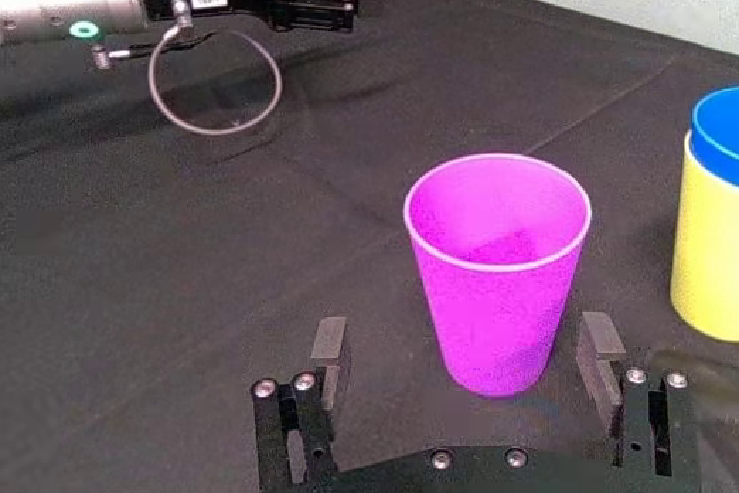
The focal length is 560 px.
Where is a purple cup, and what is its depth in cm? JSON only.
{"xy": [497, 223], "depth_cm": 23.2}
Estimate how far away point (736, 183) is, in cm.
19.1
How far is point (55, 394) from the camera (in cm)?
23.9
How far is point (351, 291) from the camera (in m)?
0.278
